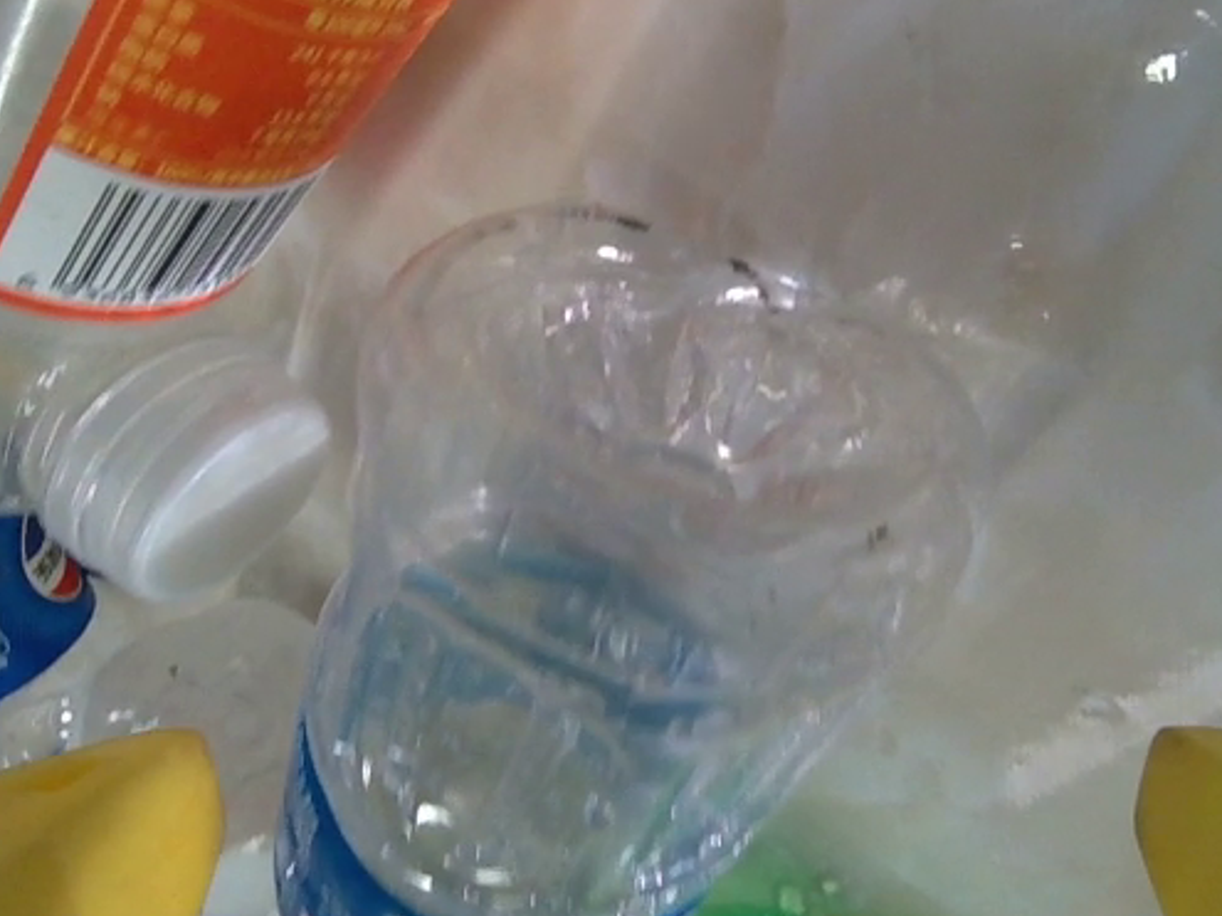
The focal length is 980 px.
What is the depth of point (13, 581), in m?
0.227
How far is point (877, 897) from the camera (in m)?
0.168
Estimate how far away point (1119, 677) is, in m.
0.128
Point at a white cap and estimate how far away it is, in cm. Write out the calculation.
Location: (166, 480)
Edge pixels: (74, 553), (274, 363)
Size in the image = sqrt((274 - 74)**2 + (553 - 363)**2) = 276 px
Actual size ~ 4.1 cm
Distance = focal length * actual size / size in the image = 980 * 4.1 / 276 = 14.6 cm
